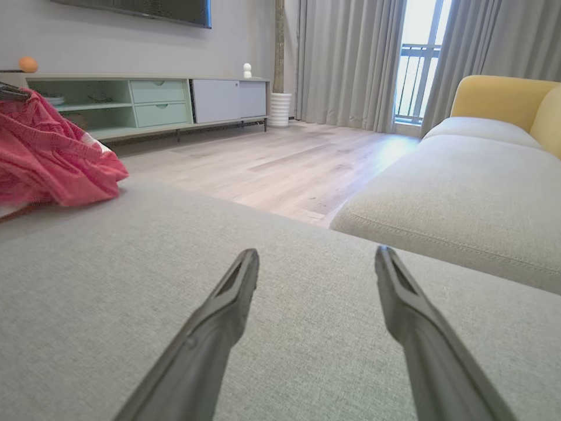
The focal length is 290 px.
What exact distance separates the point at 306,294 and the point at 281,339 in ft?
0.168

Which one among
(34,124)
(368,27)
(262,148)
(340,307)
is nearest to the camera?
(340,307)

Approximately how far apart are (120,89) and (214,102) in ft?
2.318

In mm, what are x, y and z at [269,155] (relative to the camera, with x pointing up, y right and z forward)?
(410, -81, 2235)

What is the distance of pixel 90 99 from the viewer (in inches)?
79.83

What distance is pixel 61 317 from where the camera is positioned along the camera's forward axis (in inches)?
8.54

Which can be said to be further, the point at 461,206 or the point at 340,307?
the point at 461,206

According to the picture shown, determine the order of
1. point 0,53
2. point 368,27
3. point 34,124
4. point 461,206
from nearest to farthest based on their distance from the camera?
point 34,124
point 461,206
point 0,53
point 368,27

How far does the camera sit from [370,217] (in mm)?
495

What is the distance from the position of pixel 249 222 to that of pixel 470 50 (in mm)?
3485

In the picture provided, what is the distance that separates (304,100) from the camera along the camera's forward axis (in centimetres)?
396.1

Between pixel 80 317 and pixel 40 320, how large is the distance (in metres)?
0.029

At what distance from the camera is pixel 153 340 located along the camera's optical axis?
0.194 meters

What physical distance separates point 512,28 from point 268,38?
244.0 cm

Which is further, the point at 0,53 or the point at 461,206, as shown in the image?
the point at 0,53

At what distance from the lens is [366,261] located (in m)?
0.292

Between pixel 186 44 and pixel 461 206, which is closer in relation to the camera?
pixel 461 206

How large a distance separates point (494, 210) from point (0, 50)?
7.871 feet

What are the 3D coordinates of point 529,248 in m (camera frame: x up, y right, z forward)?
(-0.054, 0.369, 0.380)

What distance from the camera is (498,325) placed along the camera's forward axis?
0.665 feet

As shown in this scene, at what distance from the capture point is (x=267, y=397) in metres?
0.154

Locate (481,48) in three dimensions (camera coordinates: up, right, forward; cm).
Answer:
(161.6, 198.0, 271.2)

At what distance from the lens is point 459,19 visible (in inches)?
108.71
